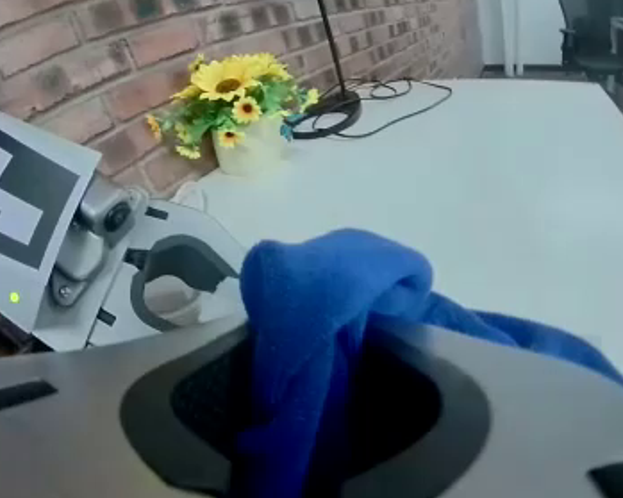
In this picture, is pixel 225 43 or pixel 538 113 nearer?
pixel 538 113

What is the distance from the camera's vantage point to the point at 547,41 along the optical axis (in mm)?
1789

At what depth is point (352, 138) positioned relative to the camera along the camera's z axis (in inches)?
15.47

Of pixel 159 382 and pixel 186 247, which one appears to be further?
pixel 186 247

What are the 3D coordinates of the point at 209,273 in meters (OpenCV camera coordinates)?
(-0.071, 0.019, 0.187)

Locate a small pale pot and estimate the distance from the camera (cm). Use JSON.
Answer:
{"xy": [245, 147], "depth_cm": 35.1}

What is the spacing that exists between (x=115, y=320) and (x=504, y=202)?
30.4cm

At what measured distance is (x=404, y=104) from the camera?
1.472ft

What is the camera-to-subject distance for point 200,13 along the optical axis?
30.6 cm

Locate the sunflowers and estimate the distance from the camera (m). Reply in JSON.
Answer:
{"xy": [225, 84], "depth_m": 0.305}

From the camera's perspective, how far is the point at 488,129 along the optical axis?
0.309 metres

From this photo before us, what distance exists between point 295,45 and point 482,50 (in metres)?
3.380

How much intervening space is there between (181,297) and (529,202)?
0.328 metres

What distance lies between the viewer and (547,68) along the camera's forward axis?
6.567 feet

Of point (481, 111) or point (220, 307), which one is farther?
point (481, 111)

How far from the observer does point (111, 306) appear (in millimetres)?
129

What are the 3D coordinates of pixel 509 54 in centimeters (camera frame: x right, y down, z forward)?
(232.7, -205.9, 210.9)

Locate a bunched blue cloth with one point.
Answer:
(325,325)

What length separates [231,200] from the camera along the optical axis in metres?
0.346

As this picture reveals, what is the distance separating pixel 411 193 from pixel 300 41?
0.470m
